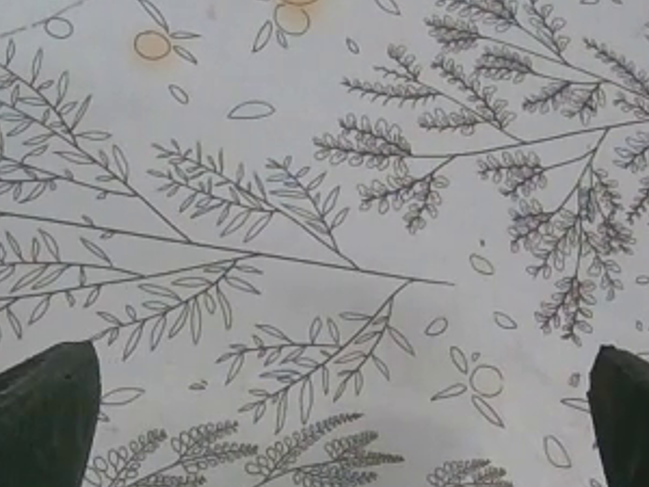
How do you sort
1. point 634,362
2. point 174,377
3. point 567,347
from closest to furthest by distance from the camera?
point 634,362, point 174,377, point 567,347

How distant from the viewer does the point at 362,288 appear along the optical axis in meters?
0.205

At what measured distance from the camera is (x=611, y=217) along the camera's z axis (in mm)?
226

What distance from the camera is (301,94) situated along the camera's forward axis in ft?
0.717

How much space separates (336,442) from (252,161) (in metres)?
0.071

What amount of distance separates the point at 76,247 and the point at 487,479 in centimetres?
10.9

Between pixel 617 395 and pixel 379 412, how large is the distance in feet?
0.235

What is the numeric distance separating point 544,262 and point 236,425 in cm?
8.9

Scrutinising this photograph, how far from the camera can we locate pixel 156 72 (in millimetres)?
212

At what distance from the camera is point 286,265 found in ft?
0.667

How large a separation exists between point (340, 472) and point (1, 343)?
8.0 cm

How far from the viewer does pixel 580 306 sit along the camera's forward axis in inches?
8.49

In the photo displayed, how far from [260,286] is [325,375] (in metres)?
0.026

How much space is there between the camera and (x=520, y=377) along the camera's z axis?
20.6cm

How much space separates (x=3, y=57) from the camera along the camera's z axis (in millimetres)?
205

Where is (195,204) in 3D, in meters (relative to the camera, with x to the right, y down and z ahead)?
(-0.030, -0.009, 0.203)

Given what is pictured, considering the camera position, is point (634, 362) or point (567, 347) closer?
point (634, 362)

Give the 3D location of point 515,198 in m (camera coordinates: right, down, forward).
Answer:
(0.050, -0.012, 0.222)

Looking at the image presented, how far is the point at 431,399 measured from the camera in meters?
0.200

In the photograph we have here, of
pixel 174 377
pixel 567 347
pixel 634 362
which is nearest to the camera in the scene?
pixel 634 362

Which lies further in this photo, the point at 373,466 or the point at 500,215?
the point at 500,215

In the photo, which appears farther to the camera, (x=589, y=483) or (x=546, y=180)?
(x=546, y=180)

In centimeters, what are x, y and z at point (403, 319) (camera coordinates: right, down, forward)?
(1.9, 1.8, 20.5)
